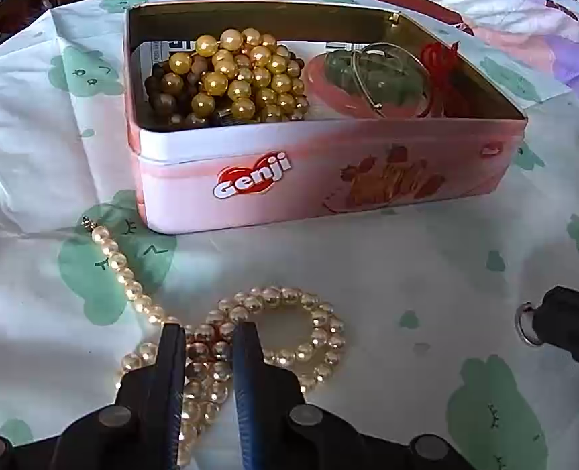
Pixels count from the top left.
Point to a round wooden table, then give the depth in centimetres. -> No round wooden table in view, so I can't say.
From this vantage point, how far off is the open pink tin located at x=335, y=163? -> Roughly 16 cm.
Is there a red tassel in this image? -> Yep
